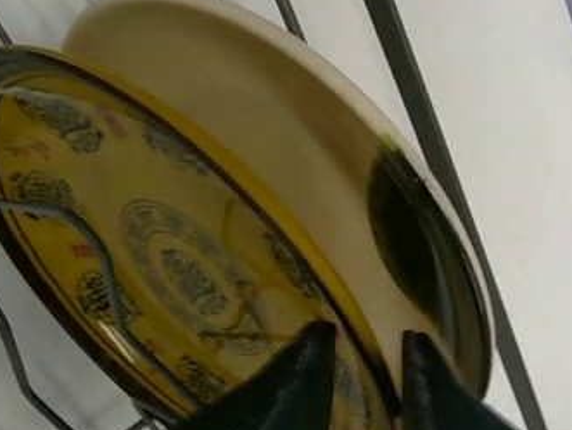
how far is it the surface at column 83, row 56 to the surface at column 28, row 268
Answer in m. About 0.093 m, straight-line.
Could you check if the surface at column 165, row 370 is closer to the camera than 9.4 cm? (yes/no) No.
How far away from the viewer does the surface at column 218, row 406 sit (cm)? Its depth is about 9.8 cm.
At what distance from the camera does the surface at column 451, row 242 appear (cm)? It's about 13.6 cm away.
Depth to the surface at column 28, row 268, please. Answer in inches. Depth: 9.1 in.
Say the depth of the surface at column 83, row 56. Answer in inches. Close to 6.4 in.
